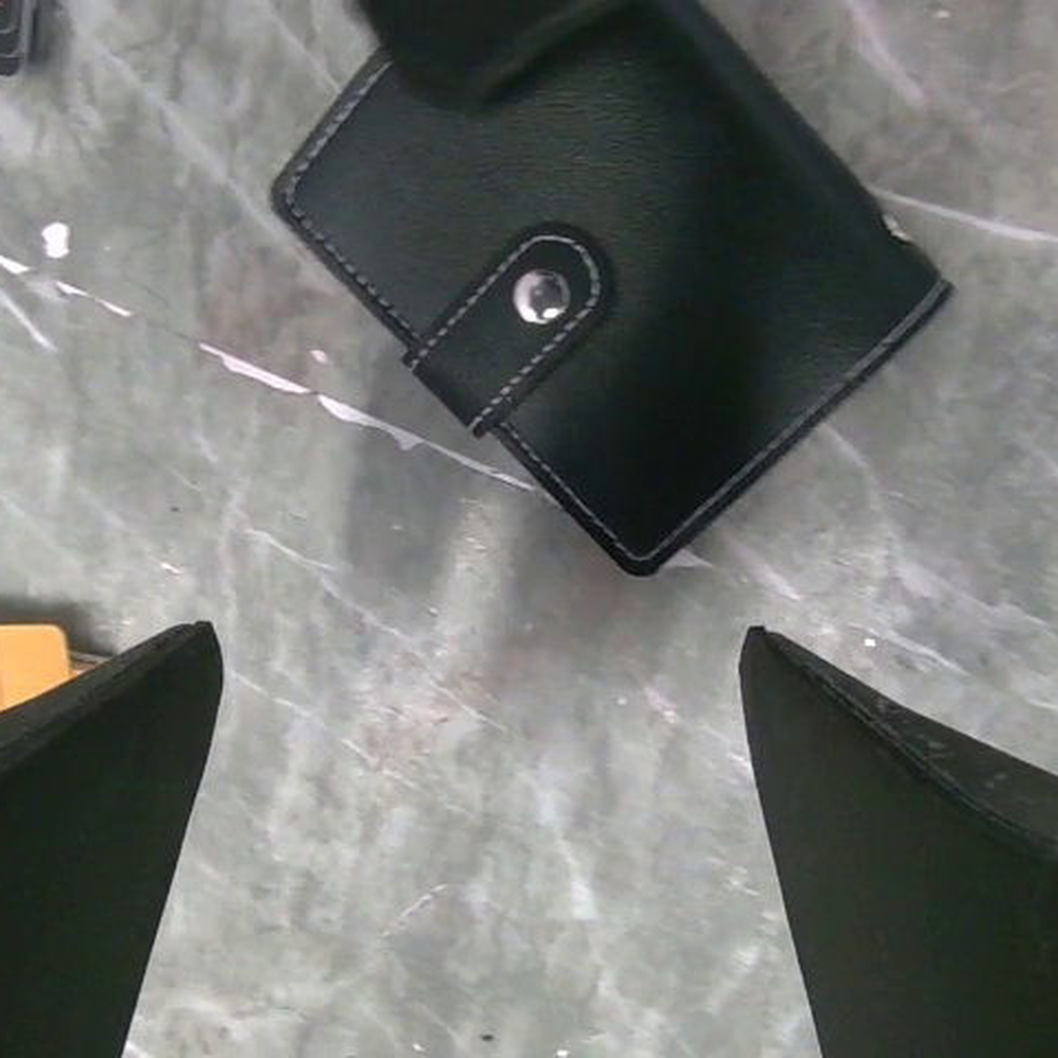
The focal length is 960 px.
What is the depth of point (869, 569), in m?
0.196
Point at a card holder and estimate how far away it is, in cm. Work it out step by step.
Position in the image: (644, 281)
Endpoints: (435, 390), (767, 81)
Apparent size = sqrt((767 - 435)^2 + (390 - 81)^2) = 454 px
True size ≈ 8.0 cm
Distance from the camera = focal length * true size / apparent size = 960 * 8.0 / 454 = 16.9 cm
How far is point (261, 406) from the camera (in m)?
0.202
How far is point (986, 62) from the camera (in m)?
0.173
